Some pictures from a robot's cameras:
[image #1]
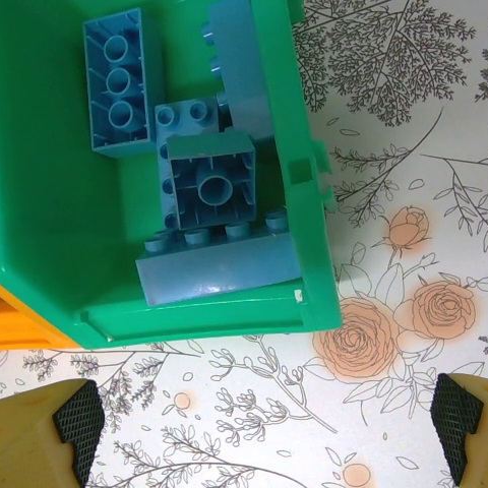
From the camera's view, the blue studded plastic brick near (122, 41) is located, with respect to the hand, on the left.
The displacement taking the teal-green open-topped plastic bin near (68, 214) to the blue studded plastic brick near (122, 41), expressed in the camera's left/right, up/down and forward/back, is 2cm right, 8cm up and 2cm forward.
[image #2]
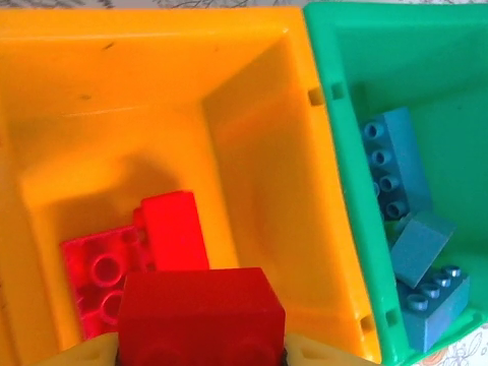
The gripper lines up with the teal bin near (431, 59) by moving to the right.
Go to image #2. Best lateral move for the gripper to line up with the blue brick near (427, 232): right.
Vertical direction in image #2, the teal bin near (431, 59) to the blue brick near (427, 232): down.
